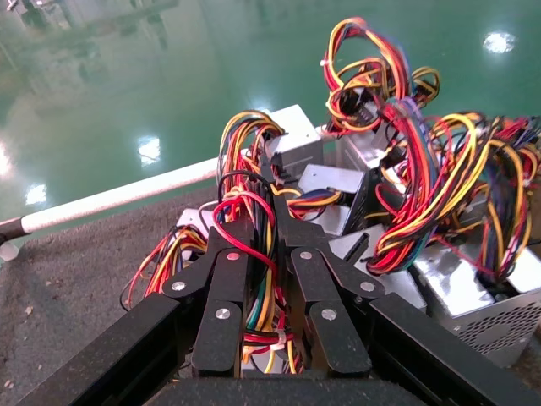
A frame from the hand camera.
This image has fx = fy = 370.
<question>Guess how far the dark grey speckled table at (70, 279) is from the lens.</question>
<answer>524 mm</answer>
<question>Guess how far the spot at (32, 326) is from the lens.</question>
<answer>481 mm</answer>
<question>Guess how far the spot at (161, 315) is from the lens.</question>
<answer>93 mm</answer>
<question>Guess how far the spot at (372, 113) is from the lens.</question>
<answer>425 mm</answer>
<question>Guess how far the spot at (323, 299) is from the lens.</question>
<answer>102 mm</answer>
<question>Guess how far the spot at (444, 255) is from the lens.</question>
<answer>313 mm</answer>
